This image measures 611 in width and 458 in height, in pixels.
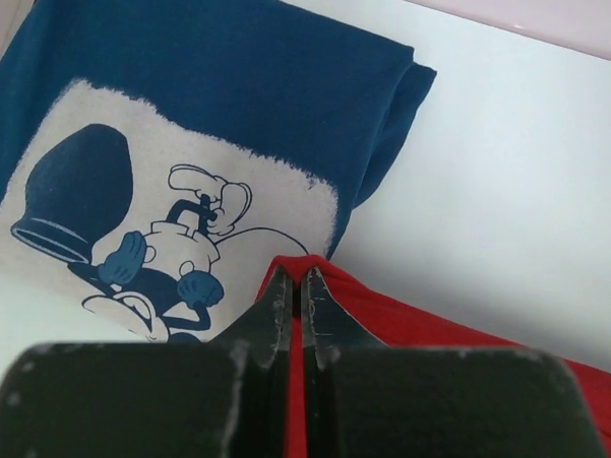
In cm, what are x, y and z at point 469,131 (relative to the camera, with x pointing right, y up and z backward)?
(11.2, 6.8, -27.3)

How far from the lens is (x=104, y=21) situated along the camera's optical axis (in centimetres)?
22.5

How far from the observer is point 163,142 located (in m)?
0.221

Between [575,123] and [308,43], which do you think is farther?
[575,123]

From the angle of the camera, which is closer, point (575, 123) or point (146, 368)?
point (146, 368)

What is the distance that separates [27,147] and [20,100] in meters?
0.027

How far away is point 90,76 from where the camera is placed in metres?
0.221

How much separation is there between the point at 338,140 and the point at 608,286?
0.696 feet

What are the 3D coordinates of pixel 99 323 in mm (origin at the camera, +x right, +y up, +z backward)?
(-129, -59, -245)

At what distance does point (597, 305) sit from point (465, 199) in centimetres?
11.4

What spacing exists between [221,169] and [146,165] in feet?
0.134

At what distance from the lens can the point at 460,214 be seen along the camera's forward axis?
267mm

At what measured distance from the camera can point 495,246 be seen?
26.6cm

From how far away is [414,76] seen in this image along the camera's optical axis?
0.245 metres

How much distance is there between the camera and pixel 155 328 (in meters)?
0.215

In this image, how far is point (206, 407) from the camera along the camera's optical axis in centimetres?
3.1

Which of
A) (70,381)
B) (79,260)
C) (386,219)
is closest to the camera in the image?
(70,381)

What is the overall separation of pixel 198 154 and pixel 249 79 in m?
0.053

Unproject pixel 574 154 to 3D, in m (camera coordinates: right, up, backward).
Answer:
(0.188, 0.052, -0.275)

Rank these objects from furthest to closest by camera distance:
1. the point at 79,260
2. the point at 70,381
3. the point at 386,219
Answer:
the point at 386,219
the point at 79,260
the point at 70,381

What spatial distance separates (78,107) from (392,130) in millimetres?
183

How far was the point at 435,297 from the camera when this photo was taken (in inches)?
10.28

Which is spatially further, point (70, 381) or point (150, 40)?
point (150, 40)
